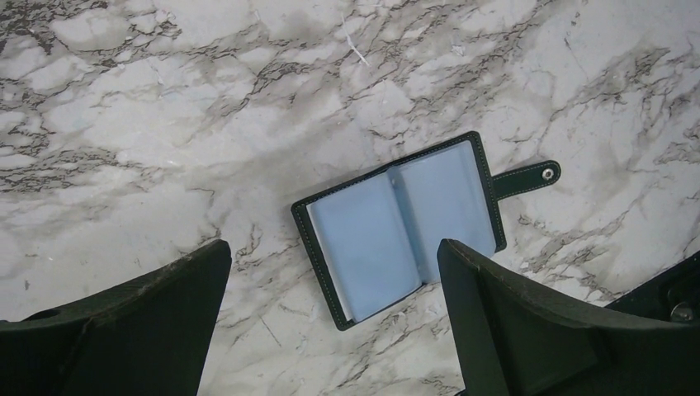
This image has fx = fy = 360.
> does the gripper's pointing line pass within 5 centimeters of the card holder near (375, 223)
No.
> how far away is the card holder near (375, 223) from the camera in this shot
About 25.8 centimeters.
